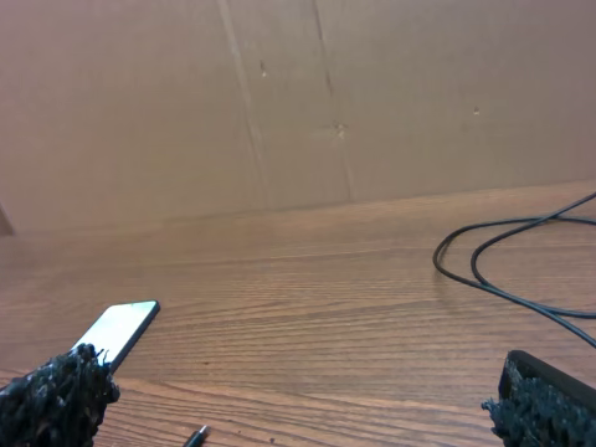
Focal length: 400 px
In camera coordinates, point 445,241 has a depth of 18.7 in.
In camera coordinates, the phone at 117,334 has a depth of 18.1 in.
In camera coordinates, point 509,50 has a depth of 19.4 in.
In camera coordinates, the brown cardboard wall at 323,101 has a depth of 23.5 in.
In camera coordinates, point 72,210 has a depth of 33.8 in.
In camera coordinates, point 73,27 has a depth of 26.3 in.
